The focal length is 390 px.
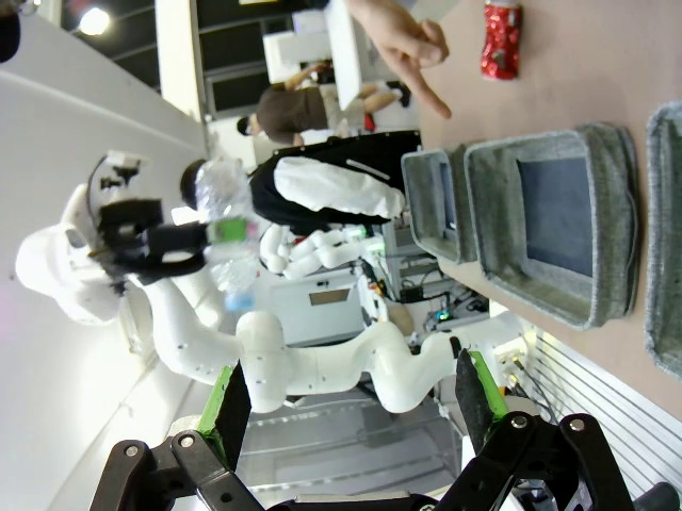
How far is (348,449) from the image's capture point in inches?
145.81

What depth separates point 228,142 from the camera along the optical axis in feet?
18.25

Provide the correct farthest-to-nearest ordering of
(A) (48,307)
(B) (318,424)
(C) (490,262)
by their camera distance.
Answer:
(B) (318,424) → (A) (48,307) → (C) (490,262)

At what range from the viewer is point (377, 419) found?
4.10 meters

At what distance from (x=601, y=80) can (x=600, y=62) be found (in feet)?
0.07

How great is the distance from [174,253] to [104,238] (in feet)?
0.32

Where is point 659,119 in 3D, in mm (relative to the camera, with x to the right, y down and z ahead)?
(259, -118, 222)

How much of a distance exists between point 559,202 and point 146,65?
18.749 ft

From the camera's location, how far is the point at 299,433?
3979 mm

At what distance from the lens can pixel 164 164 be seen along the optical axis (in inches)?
152.60

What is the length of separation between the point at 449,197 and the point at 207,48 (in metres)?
5.55

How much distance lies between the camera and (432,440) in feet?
12.23

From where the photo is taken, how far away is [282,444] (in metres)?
3.83

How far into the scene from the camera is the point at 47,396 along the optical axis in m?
1.48

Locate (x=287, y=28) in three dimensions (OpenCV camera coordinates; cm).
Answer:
(-75.6, -346.3, 496.2)

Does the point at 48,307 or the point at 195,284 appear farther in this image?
the point at 195,284

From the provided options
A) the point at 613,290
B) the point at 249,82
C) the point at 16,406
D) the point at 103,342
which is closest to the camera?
the point at 613,290

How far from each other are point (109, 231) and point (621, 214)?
566 millimetres

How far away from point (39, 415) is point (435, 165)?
1.99 m

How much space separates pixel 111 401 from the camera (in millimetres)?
2052

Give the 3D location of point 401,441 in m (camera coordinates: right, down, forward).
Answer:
(0.650, 1.842, 3.771)

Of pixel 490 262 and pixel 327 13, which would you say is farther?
pixel 327 13
